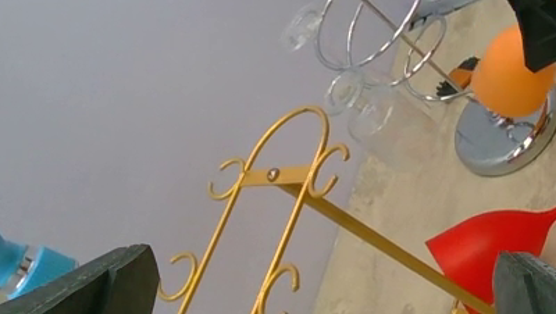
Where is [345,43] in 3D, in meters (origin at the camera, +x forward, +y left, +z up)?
(0.969, -0.112, 0.184)

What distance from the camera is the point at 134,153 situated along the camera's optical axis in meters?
0.75

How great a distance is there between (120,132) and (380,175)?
37.0 centimetres

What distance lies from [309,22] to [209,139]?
21.2cm

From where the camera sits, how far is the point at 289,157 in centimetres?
87.1

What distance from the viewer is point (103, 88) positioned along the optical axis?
2.433 feet

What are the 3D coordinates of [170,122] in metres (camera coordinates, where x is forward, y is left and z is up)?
(0.779, 0.133, 0.043)

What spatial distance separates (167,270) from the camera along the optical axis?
74.2cm

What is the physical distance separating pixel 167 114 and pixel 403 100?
0.31m

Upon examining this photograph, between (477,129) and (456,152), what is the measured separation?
0.04 metres

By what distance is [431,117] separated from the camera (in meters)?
0.85

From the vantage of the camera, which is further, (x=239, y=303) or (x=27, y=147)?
(x=239, y=303)

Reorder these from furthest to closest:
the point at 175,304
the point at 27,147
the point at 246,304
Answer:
1. the point at 246,304
2. the point at 175,304
3. the point at 27,147

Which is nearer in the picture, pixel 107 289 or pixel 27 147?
pixel 107 289

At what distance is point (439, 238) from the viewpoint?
54.7 cm

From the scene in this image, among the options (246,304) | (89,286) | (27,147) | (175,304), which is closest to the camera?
(89,286)

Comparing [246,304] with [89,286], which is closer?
[89,286]

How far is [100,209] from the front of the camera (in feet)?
2.35

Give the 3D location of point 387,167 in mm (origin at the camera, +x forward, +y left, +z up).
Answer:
(871, -163, -15)

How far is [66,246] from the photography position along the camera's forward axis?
0.69 m

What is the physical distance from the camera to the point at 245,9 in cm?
87.2

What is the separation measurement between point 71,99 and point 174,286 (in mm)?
251
